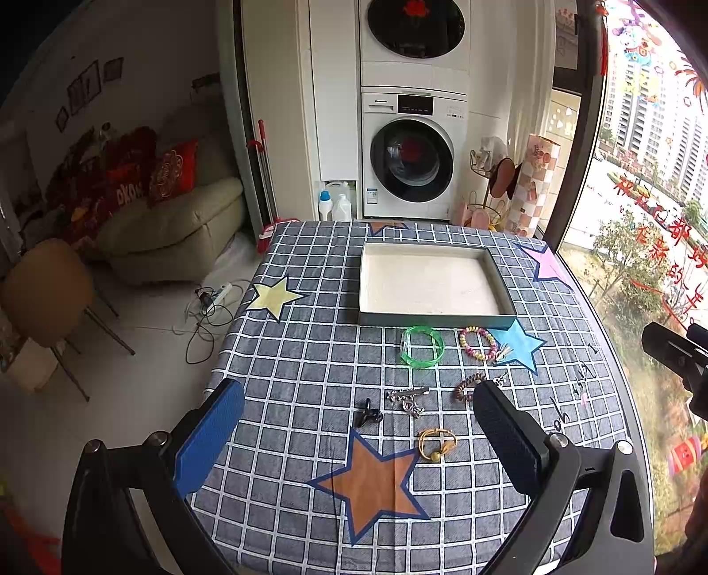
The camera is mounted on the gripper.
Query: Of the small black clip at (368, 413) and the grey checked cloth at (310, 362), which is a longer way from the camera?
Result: grey checked cloth
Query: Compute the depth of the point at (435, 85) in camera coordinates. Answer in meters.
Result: 1.064
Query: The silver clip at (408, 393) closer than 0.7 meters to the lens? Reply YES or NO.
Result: YES.
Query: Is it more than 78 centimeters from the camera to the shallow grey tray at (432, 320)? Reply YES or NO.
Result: NO.
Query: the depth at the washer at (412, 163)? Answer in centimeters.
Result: 135.7
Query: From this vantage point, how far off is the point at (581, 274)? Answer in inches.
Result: 43.1
